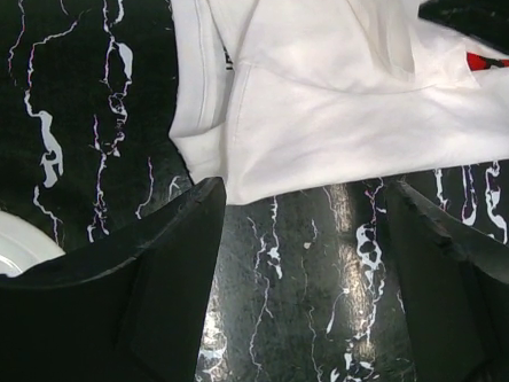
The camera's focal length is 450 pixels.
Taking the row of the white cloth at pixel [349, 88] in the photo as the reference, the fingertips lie below it.
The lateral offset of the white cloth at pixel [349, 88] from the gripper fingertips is 3 cm right.
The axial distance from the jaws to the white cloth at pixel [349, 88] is 21 cm.
